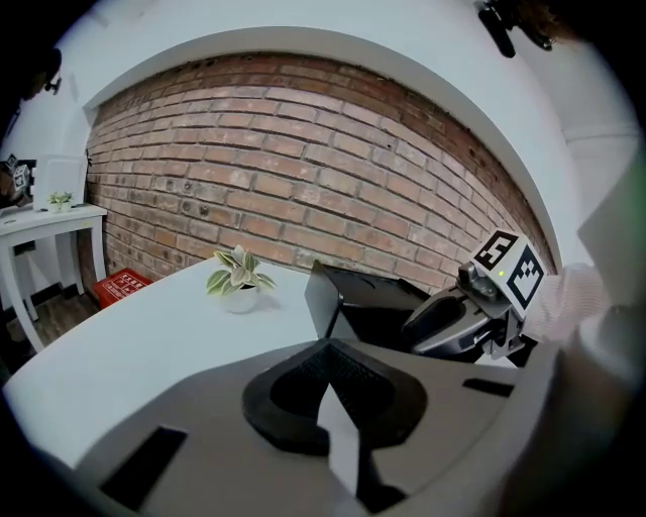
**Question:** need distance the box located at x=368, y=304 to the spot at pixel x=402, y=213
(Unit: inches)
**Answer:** The distance is about 13.6in.

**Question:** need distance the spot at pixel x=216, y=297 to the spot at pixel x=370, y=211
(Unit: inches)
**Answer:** The distance is about 16.4in.

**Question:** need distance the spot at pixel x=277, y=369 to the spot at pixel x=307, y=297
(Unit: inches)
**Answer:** The distance is about 8.8in.

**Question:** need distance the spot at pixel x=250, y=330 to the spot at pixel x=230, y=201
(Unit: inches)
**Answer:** The distance is about 14.6in.

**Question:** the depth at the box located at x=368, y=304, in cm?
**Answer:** Roughly 19.6cm.

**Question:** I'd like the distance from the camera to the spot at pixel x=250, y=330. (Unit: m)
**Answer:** Roughly 0.178m from the viewpoint.

